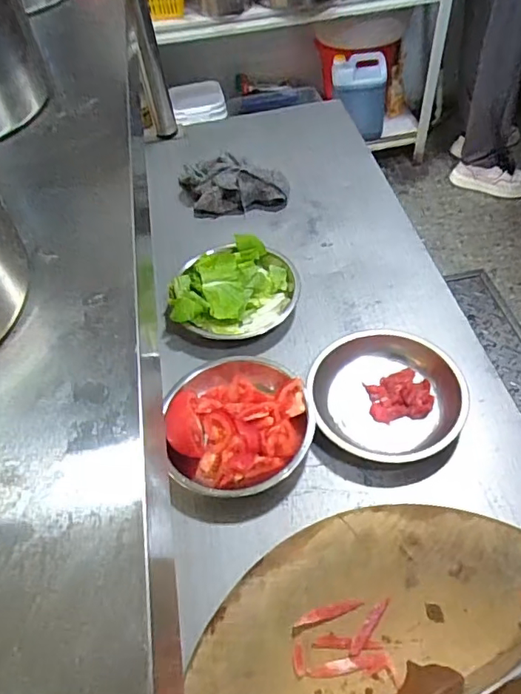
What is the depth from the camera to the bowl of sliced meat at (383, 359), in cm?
53.3
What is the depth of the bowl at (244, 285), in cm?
62.5
